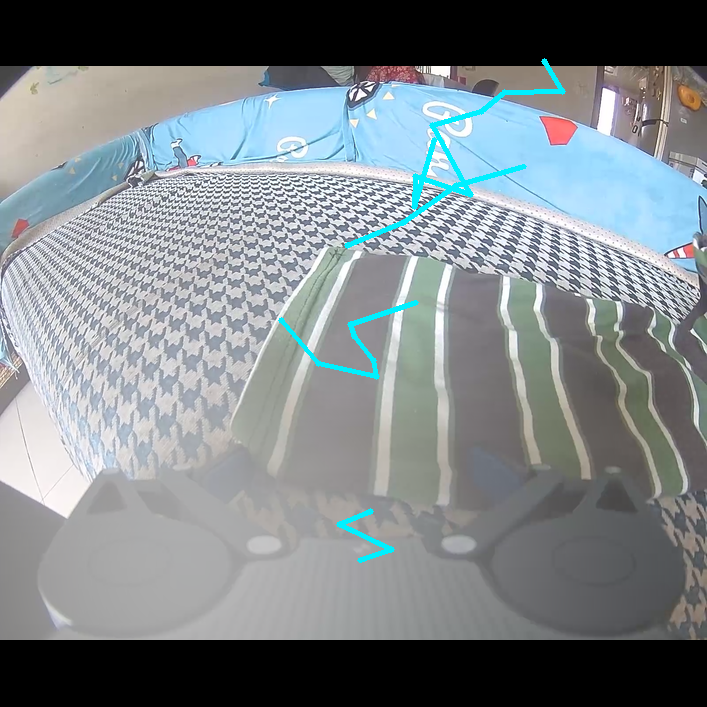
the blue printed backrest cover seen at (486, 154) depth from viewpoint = 40.1 cm
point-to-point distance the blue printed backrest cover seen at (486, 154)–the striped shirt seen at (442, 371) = 42.3 cm
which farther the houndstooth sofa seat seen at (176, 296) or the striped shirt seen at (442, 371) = the houndstooth sofa seat
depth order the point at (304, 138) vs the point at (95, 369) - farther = the point at (304, 138)
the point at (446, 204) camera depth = 38.5 cm
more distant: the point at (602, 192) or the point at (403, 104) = the point at (403, 104)
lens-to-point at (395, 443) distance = 15.1 cm
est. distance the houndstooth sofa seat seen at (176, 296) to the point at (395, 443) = 23.6 cm
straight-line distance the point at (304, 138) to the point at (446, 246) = 42.5 cm
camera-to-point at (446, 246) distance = 30.8 cm
